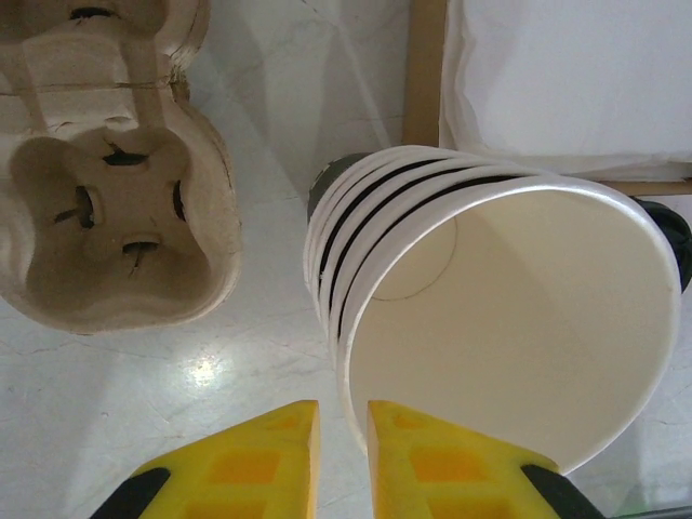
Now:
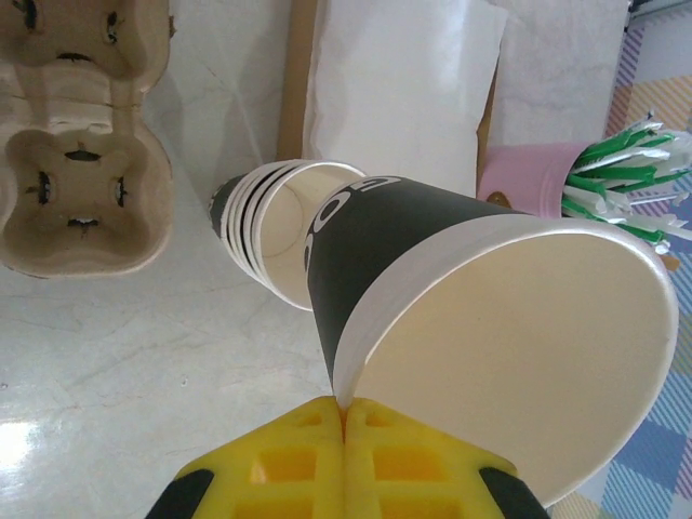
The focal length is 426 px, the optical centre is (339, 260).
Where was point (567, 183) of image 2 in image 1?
out of view
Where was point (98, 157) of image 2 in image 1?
[144, 157]
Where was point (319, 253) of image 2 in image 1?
moved
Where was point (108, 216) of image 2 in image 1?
[170, 235]
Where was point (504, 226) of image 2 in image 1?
moved
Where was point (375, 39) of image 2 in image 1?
out of view
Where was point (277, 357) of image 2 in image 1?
hidden
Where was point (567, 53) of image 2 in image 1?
out of view
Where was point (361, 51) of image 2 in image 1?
out of view
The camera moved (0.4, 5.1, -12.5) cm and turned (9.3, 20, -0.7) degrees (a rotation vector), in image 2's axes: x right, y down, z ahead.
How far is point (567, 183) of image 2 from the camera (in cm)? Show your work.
Same point in image 1: out of view, so can't triangulate
Depth by eye ≈ 38.5 cm
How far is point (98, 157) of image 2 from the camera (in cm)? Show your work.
Same point in image 1: (144, 157)
Lens distortion: small
Without the rotation = (144, 157) rotated by (-9.3, -20, 0.7) degrees = (-69, 207)
Parallax in x = -69 - 98 = -167 px
Pixels from centre = -69 - 339 = -408 px
Depth = (focal length × move right - pixels from centre × move ahead) / parallax = (426 × 0.4 - (-408) × (-12.5)) / (-167) = (170.4 - 5100) / (-167) = -4929.6 / (-167) = 29.5 cm
